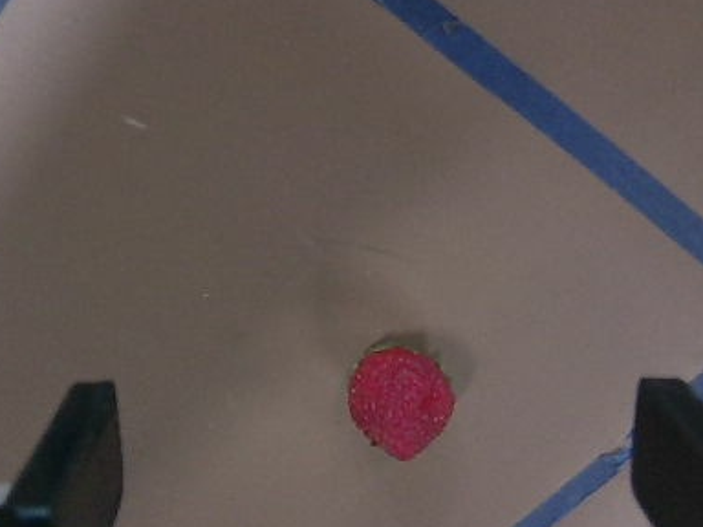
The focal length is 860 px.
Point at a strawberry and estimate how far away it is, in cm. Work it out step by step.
Location: (400, 390)
Endpoints: (362, 360), (436, 434)
Apparent size = √((436 − 362)² + (434 − 360)²) = 105 px
Physical size ≈ 3.0 cm
Depth = focal length × physical size / apparent size = 860 × 3.0 / 105 = 24.6 cm
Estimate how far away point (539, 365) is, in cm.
26.5
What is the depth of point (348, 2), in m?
0.224
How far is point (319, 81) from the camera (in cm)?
23.3
